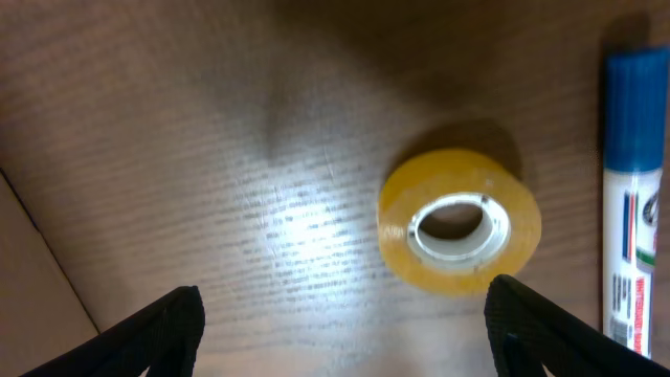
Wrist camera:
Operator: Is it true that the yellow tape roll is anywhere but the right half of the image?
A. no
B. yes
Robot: A. no
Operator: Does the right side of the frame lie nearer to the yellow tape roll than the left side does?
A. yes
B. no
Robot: A. yes
